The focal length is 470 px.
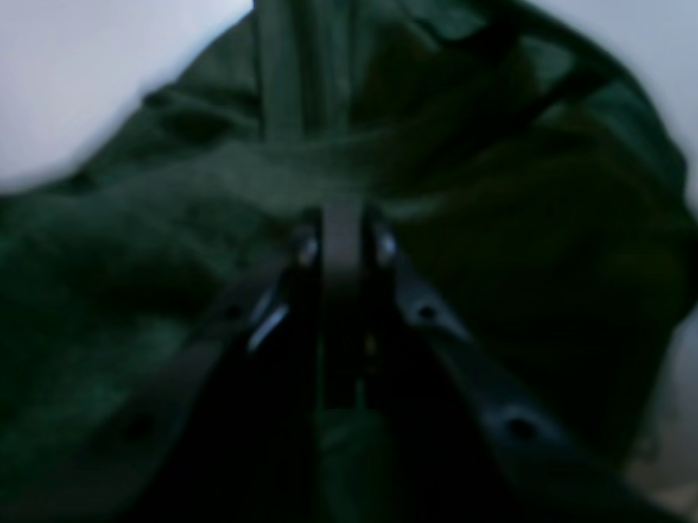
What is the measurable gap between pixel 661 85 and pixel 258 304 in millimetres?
287

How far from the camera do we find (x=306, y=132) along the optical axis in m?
0.189

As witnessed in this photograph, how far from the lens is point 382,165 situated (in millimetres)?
191

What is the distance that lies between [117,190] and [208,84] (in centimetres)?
5.7

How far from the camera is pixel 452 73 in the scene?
8.03 inches

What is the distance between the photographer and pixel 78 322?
149mm

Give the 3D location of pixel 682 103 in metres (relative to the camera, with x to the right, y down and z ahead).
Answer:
(0.189, -0.090, 0.271)

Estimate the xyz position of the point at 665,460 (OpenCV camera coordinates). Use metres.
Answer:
(0.139, 0.088, 0.203)

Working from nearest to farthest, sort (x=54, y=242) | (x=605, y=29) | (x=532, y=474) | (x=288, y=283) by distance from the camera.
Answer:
(x=532, y=474) → (x=288, y=283) → (x=54, y=242) → (x=605, y=29)

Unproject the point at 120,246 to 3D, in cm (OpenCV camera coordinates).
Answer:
(-7.5, -0.5, 15.3)

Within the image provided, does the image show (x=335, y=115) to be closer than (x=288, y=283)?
No

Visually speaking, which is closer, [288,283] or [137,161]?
[288,283]

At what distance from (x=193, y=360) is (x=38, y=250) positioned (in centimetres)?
10.6

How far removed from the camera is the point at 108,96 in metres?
0.183

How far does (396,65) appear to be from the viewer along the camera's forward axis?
201 mm

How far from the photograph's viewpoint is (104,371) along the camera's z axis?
14.7 cm

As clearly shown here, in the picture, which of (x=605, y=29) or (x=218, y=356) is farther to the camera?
(x=605, y=29)

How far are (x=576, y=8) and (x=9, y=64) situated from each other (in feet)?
0.917

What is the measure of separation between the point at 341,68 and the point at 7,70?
0.128 meters

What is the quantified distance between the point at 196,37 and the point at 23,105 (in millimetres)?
72

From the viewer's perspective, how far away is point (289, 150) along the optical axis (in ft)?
0.607

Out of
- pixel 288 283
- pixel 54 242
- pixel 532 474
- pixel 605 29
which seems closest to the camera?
pixel 532 474

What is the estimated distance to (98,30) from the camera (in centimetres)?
19.1
